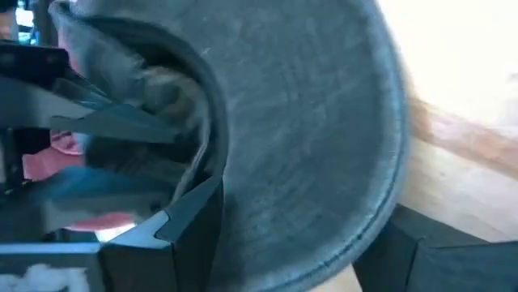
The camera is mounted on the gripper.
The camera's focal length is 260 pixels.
Alignment to the hat seen at column 297, row 55, two components please: lateral and vertical. Round it.
Shift it 0cm right and 5cm up.
